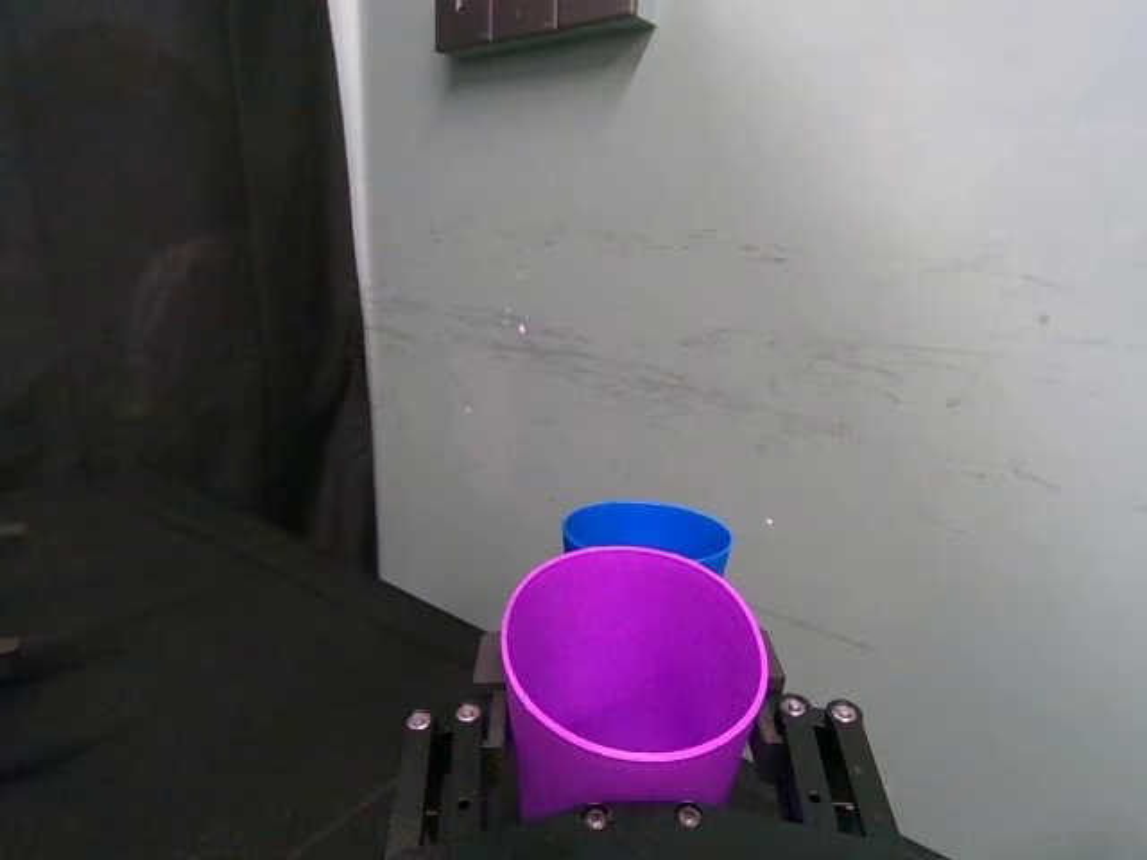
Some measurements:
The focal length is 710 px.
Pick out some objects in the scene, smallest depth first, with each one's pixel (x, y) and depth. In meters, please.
- blue cup: [698, 536], 0.286 m
- black curtain: [180, 300], 0.804 m

